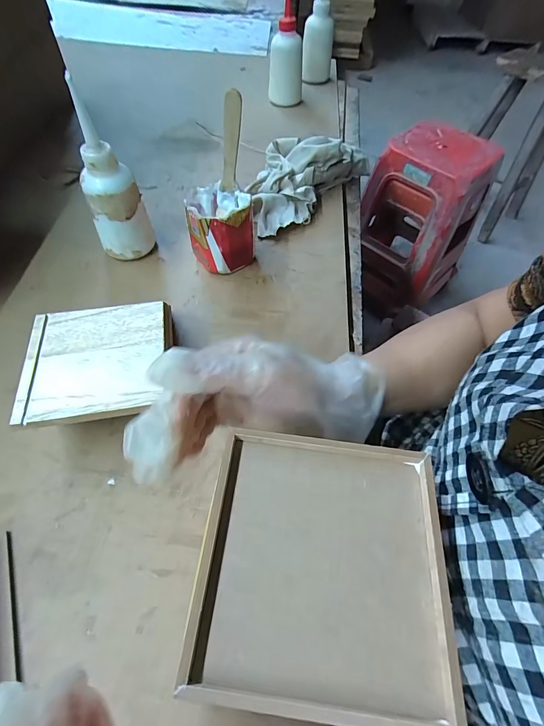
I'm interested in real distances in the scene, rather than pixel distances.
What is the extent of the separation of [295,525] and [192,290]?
29.7 cm

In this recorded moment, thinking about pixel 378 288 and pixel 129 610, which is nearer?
pixel 129 610

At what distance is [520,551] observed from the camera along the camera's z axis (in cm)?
15.5

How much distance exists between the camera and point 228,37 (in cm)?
105.4

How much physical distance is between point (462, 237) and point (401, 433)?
1029 millimetres

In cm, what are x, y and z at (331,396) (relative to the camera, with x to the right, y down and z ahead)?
(3.8, 2.1, 22.3)

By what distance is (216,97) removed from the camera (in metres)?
0.789

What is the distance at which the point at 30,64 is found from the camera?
1.959 ft

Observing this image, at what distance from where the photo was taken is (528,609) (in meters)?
0.147

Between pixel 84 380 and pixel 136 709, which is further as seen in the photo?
pixel 84 380

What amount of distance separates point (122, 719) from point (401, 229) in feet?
5.127

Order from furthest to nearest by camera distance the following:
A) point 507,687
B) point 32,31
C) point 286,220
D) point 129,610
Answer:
point 32,31
point 286,220
point 129,610
point 507,687

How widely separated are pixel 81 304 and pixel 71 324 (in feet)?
0.323

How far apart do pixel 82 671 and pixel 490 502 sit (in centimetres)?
25.7

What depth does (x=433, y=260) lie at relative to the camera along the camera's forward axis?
1091 millimetres

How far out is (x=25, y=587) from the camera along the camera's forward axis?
0.790 feet

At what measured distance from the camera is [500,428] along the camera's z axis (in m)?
0.152

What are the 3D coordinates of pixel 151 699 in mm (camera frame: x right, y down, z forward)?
(-73, 204, 211)

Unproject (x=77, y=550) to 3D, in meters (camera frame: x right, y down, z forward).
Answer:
(-0.142, 0.137, 0.254)

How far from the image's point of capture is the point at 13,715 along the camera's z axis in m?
0.115

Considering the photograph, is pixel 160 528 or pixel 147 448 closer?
pixel 147 448

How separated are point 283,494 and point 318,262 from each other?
0.316 m

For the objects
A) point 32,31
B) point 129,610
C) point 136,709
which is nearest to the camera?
point 136,709
